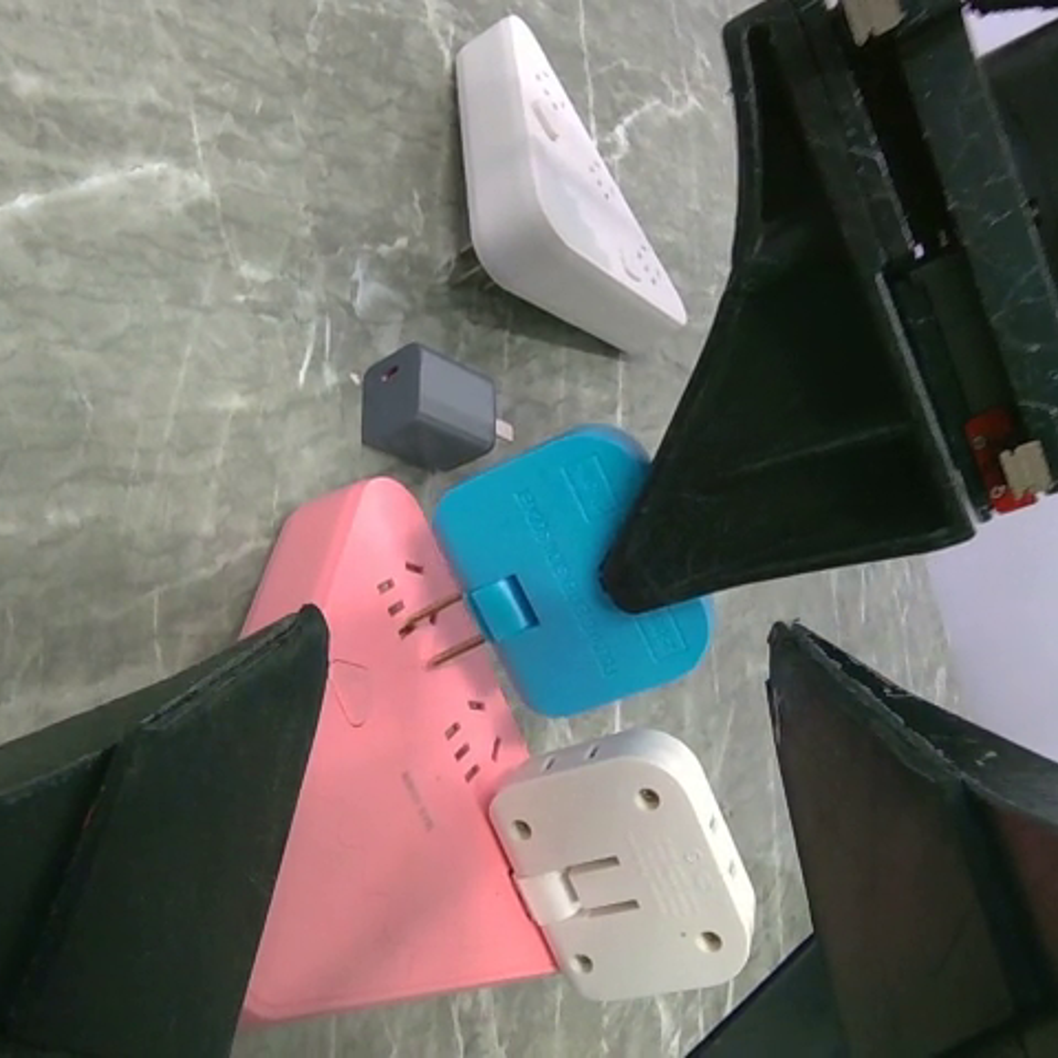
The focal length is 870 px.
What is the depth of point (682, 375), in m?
0.464
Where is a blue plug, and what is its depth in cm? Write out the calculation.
Location: (525, 530)
Opposite edges: (522, 455), (631, 693)
Apparent size = √((631 - 522)² + (693 - 455)²) = 262 px
Physical size ≈ 6.3 cm
Distance from the camera = focal length × physical size / apparent size = 870 × 6.3 / 262 = 20.9 cm
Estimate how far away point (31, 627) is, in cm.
18.6
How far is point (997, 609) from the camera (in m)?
0.728
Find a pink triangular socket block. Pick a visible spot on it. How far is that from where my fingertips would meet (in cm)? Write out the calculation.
Where the fingertips would meet: at (544, 637), depth ≈ 14.9 cm
Pink triangular socket block: at (397, 904), depth ≈ 18.9 cm
Forward = object depth - fingertip depth = 18.9 - 14.9 = 4.0 cm
Right of the fingertips ≈ -3.4 cm
Down from the fingertips ≈ 6.4 cm
Distance = √(forward² + right² + down²) = √(4.0² + (-3.4)² + 6.4²) = 8.3 cm
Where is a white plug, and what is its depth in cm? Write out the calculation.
Location: (633, 882)
Opposite edges: (576, 747), (677, 990)
Apparent size = √((677 - 576)² + (990 - 747)²) = 263 px
Physical size ≈ 6.6 cm
Distance from the camera = focal length × physical size / apparent size = 870 × 6.6 / 263 = 21.8 cm
